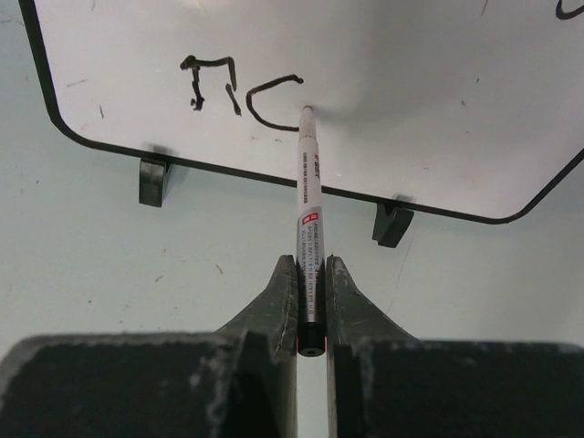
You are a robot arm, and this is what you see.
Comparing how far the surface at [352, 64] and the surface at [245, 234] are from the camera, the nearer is the surface at [352, 64].
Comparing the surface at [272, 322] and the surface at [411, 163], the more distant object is the surface at [411, 163].
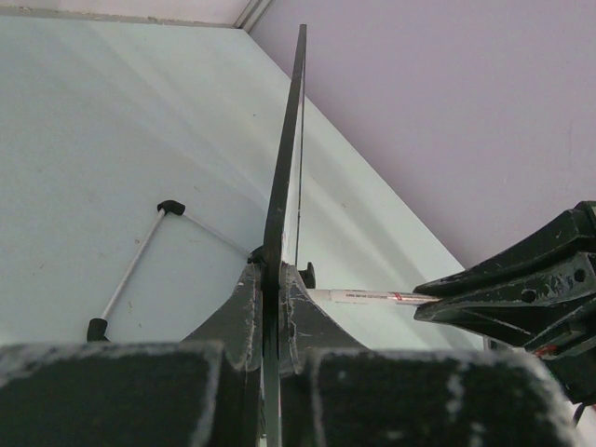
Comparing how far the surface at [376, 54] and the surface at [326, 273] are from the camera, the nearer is the surface at [326, 273].
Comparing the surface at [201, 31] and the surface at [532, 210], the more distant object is the surface at [532, 210].
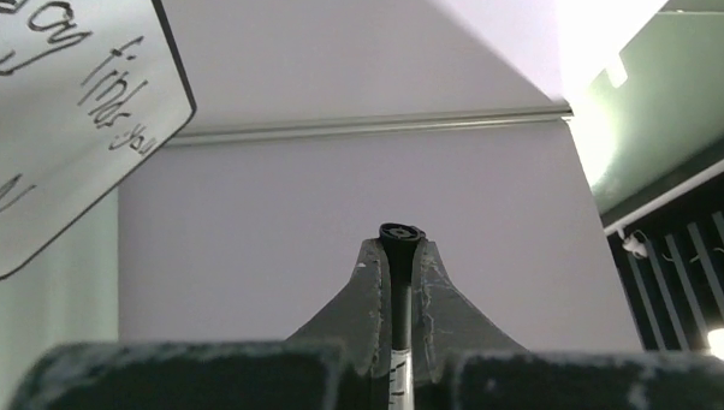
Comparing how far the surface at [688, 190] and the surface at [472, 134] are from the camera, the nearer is the surface at [472, 134].
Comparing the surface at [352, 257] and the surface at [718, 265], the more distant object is the surface at [718, 265].
